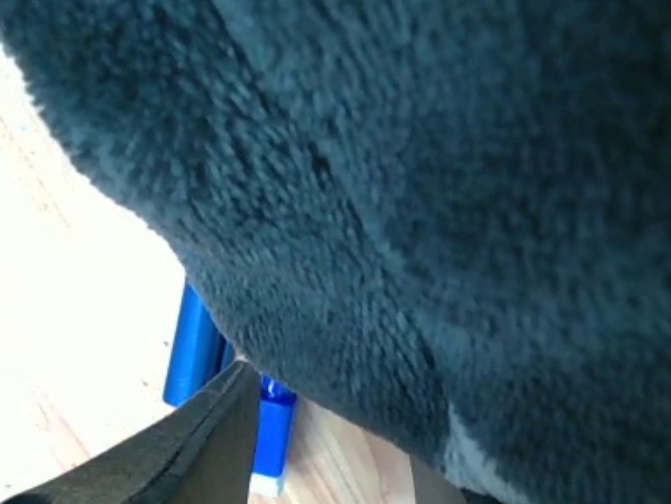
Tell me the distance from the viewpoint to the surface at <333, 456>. 7.2 inches
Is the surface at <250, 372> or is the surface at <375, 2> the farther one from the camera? the surface at <250, 372>
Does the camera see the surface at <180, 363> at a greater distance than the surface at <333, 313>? yes
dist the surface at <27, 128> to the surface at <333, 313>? 4.9 inches
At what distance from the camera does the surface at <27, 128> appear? 6.5 inches
